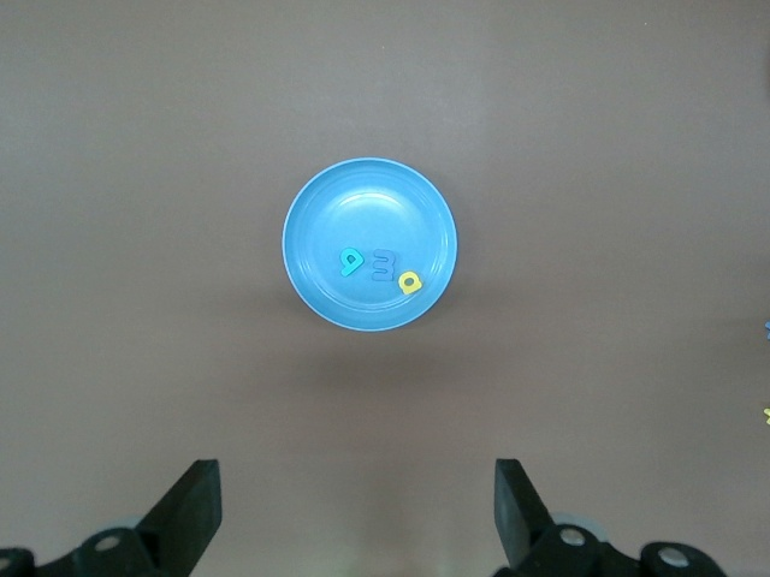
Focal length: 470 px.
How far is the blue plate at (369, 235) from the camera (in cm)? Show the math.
Actual size ~ 19.6 cm
Opposite edges: (308, 183), (431, 305)
Apparent size = sqrt((431 - 308)**2 + (305 - 183)**2) = 173 px
Distance = focal length * actual size / apparent size = 470 * 19.6 / 173 = 53.2 cm
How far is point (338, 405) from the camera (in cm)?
59.7
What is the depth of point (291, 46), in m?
0.508
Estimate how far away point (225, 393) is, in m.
0.593
